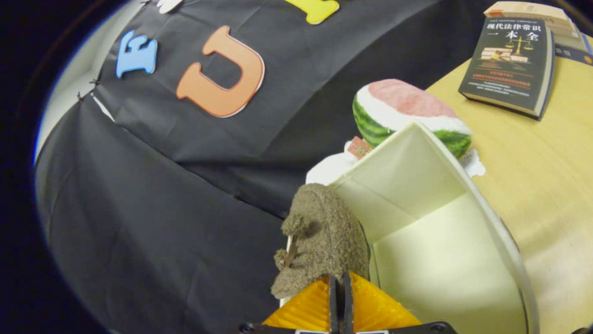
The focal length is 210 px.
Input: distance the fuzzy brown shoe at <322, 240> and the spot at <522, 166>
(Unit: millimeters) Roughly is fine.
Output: Straight line: 287 millimetres.
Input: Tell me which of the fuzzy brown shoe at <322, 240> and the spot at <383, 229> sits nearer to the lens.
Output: Should be the fuzzy brown shoe at <322, 240>.
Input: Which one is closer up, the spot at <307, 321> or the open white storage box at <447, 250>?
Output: The spot at <307, 321> is closer.
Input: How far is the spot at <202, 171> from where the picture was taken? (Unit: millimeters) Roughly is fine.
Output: I'd say 863 millimetres.
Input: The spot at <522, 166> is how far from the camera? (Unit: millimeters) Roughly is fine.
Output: The depth is 155 millimetres.
